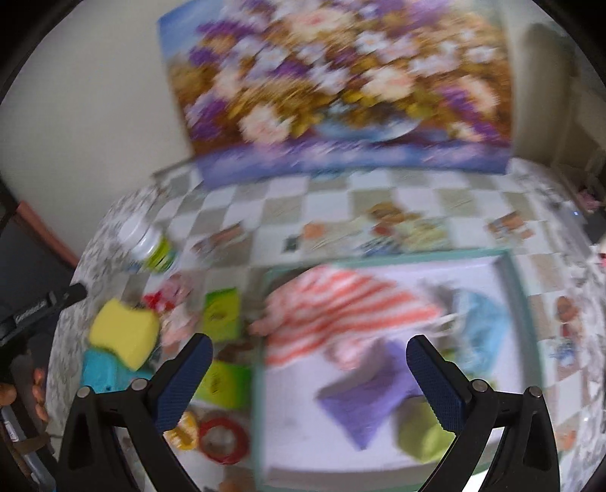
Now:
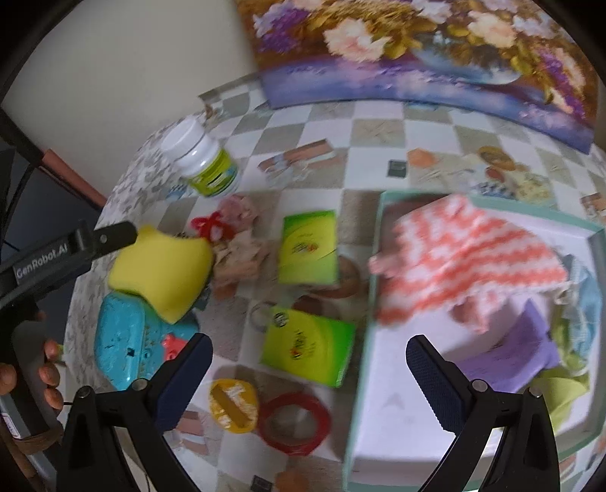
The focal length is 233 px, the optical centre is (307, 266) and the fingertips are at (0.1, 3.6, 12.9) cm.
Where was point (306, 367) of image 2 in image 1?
[222, 399]
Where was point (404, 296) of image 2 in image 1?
[278, 348]
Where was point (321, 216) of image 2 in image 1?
[228, 292]
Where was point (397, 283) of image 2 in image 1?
[272, 339]
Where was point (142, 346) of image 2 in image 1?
[115, 385]
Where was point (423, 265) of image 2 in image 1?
[288, 325]
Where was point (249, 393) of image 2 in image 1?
[191, 419]
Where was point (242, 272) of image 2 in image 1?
[181, 334]
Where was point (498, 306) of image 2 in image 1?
[364, 348]
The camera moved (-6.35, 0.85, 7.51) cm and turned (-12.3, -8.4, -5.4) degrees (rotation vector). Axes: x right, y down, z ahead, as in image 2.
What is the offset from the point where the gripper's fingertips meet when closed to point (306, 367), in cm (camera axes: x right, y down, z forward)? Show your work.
In image 1: (222, 399)
Lens distortion: too large to triangulate
Depth: about 15.1 cm
Right of the camera: about -0.1 cm
Down from the camera: about 7.0 cm
From the fingertips = (right, down, depth) - fingertips = (-0.1, 7.0, 15.1) - (0.1, 3.6, 12.9) = (-0.2, 3.4, 2.2) cm
Between the fingers? no
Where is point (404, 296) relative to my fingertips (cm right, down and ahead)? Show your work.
In image 1: (278, 348)
Lens distortion: too large to triangulate
Depth: about 14.4 cm
Right of the camera: about 6.4 cm
Down from the camera: about 2.0 cm
From the fingertips = (right, down, depth) - fingertips = (6.4, 2.0, 14.4) - (0.1, 3.6, 12.9) = (6.3, -1.6, 1.5) cm
Between the fingers? no
